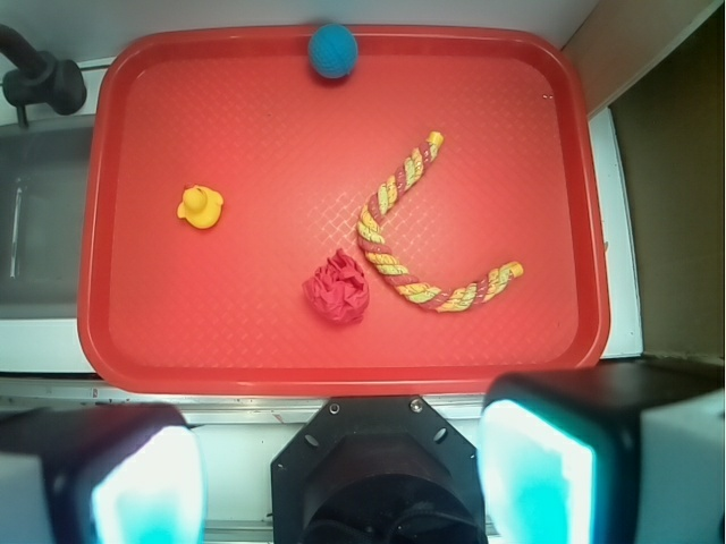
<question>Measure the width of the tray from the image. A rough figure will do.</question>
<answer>26 centimeters</answer>
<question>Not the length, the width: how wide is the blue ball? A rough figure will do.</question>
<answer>4 centimeters</answer>
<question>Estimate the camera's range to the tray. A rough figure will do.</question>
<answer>30 centimeters</answer>
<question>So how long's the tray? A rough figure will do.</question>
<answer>42 centimeters</answer>
